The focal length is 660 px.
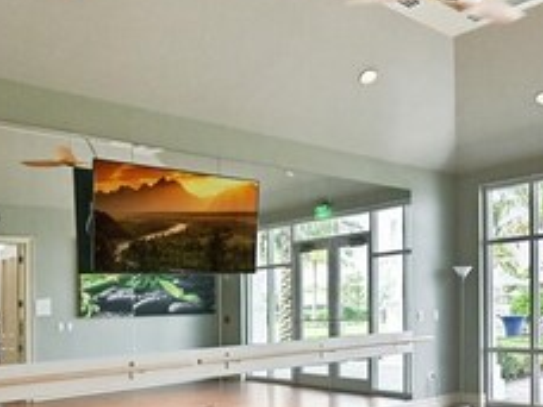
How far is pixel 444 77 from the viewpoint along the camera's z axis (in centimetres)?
683

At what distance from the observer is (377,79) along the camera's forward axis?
21.3 feet

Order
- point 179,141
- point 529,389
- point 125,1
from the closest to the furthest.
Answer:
point 125,1 → point 179,141 → point 529,389

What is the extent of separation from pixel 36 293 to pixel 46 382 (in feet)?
2.13

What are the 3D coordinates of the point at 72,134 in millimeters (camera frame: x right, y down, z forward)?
(-1429, -464, 5486)

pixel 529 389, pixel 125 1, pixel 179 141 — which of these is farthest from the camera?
pixel 529 389

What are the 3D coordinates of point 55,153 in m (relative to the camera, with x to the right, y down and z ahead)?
(-1.53, -0.31, 5.38)

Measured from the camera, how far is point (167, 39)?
5.38 metres

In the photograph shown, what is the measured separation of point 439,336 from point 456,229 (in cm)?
147

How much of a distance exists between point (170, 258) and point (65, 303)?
901 millimetres

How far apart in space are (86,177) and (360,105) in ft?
9.02

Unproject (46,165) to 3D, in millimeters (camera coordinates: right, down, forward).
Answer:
(-1580, -225, 5321)

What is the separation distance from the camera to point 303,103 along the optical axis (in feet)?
21.4

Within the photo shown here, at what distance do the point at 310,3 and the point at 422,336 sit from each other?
14.2ft

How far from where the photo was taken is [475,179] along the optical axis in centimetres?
852

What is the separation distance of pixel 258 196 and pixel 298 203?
2.31 ft

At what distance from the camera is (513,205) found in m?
8.17

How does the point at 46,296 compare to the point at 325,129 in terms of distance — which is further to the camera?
the point at 325,129

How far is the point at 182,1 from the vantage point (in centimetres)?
512

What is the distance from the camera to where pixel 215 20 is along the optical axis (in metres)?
5.37

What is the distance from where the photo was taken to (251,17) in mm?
5443

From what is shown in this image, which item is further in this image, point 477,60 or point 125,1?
point 477,60

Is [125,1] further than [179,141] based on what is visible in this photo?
No
